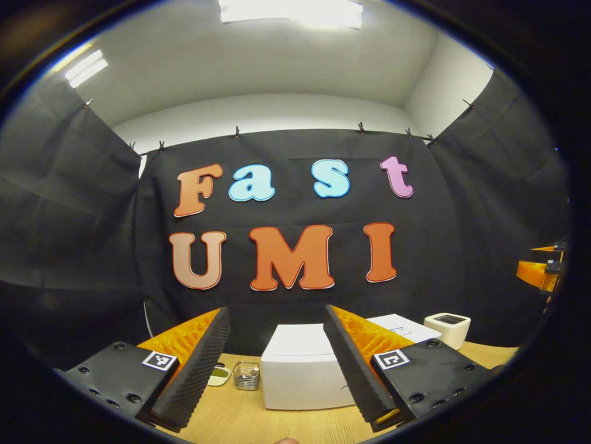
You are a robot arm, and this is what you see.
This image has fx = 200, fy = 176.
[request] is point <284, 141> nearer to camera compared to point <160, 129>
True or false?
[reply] true
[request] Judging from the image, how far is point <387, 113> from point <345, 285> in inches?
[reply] 87.2 inches
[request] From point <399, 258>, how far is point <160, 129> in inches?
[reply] 101.7 inches
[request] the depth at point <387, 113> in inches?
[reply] 71.7 inches
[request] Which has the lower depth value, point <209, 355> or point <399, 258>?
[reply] point <209, 355>
